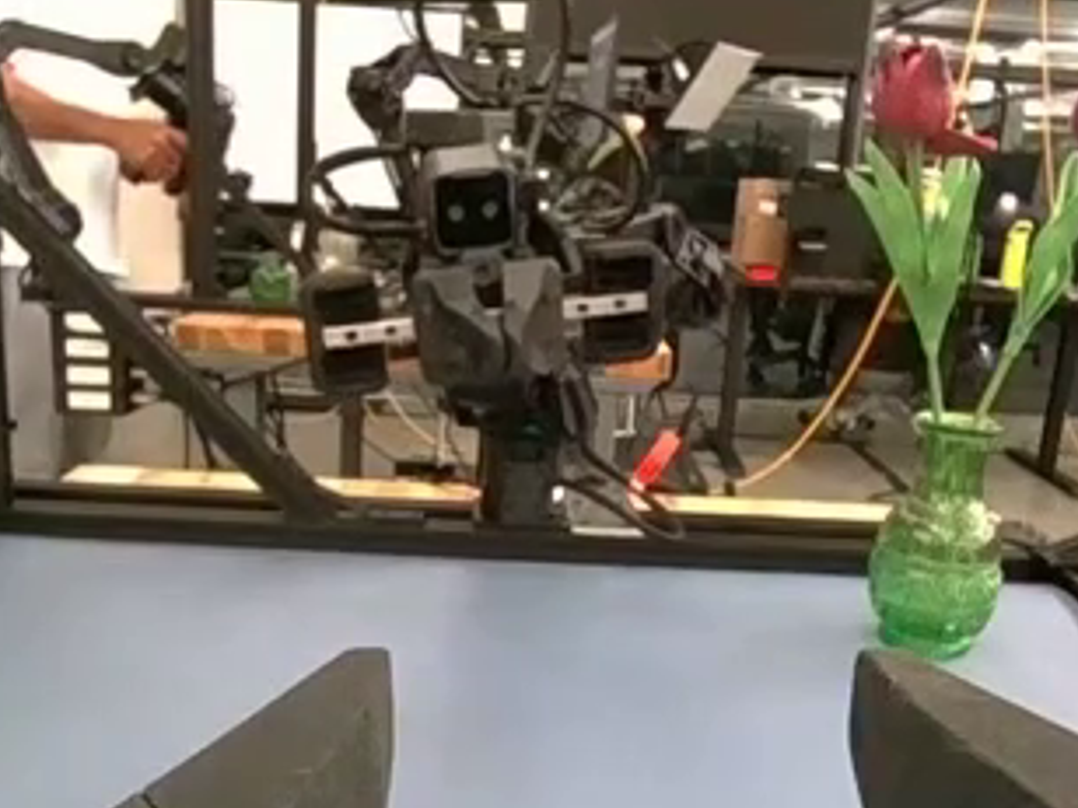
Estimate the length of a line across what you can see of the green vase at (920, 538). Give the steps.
True span ≈ 6.1 cm
Edge pixels: (880, 538), (995, 538)
Apparent span = 995 − 880 = 115 px
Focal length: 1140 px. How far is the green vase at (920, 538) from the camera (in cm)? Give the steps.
Depth = focal length × true span / apparent span = 1140 × 6.1 / 115 = 60.5 cm
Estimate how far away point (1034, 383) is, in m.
4.824
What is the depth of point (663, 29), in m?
4.518
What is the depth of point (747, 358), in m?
4.773
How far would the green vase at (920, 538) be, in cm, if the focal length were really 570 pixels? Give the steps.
Depth = focal length × true span / apparent span = 570 × 6.1 / 115 = 30.2 cm
